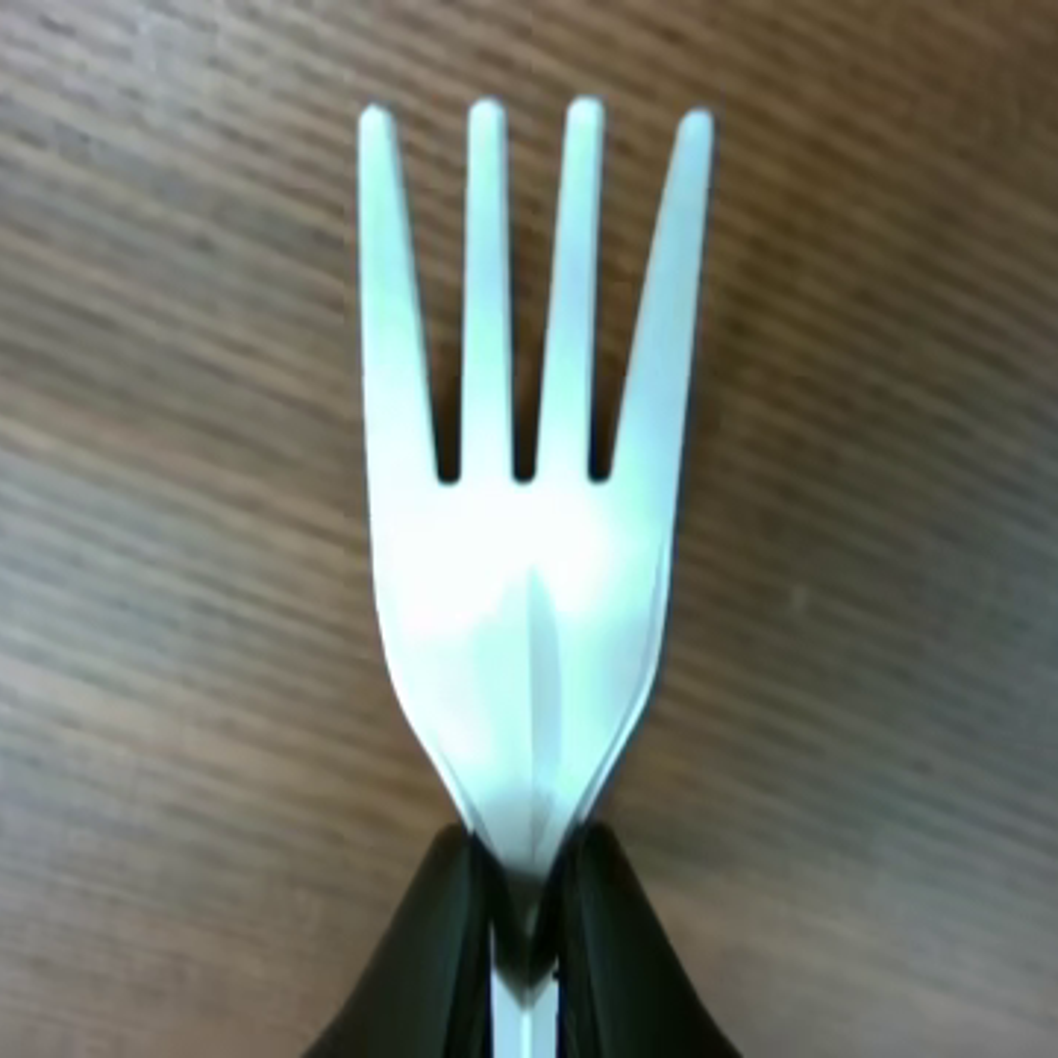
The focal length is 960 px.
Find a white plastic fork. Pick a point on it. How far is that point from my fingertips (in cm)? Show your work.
Where the fingertips would meet: pixel (525, 869), depth: about 9.5 cm
White plastic fork: pixel (521, 562), depth: about 8.7 cm
Ahead = object depth - fingertip depth = 8.7 - 9.5 = -0.8 cm
Right of the fingertips: about 0.0 cm
Down from the fingertips: about -3.1 cm
Distance = sqrt(ahead^2 + right^2 + down^2) = sqrt((-0.8)^2 + 0.0^2 + (-3.1)^2) = 3.2 cm
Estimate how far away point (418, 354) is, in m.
0.082
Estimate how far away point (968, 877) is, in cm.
10.4
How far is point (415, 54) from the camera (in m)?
0.075
